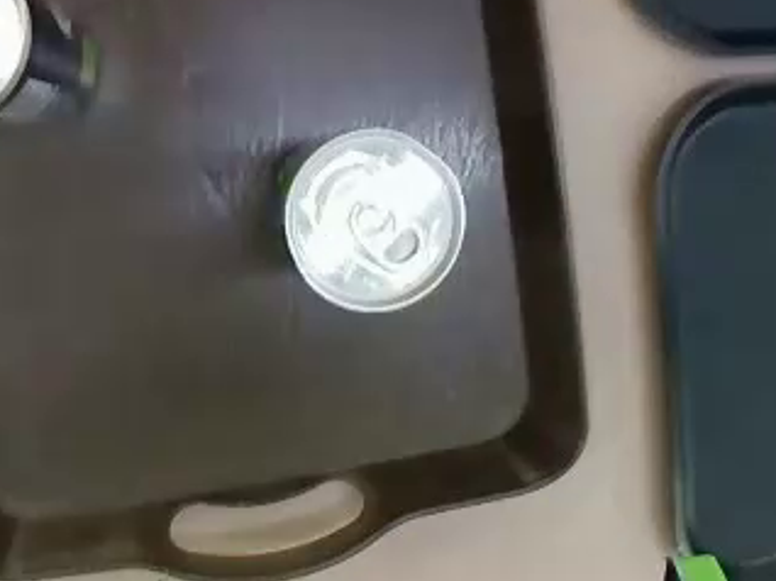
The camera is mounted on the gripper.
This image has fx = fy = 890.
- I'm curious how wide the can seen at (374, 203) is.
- Approx. 5.2 cm
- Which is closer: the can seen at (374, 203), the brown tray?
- The can
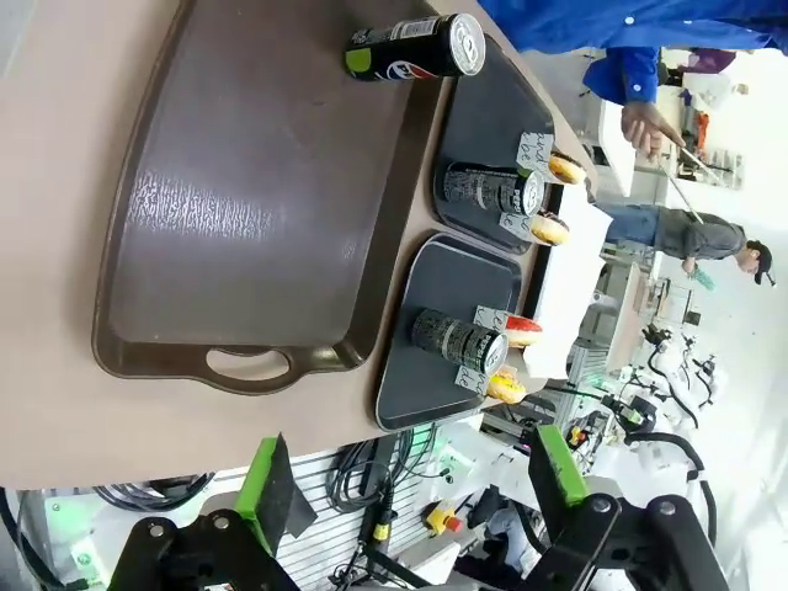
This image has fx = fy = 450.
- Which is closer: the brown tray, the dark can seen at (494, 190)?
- The brown tray
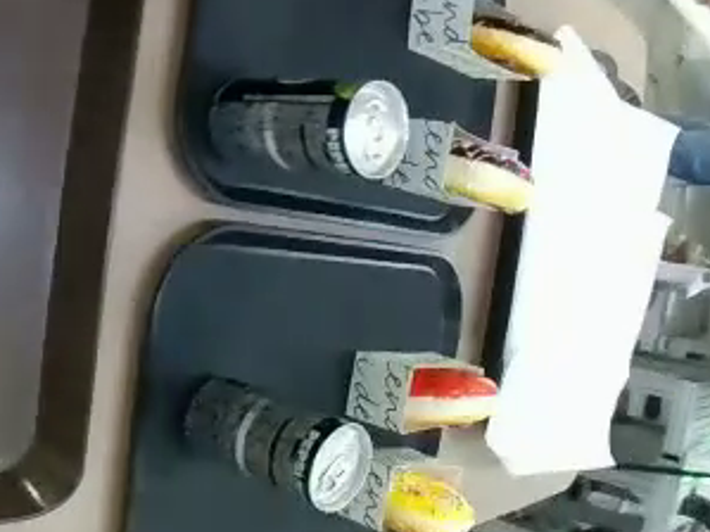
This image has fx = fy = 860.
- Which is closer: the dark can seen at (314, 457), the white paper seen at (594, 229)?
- The dark can
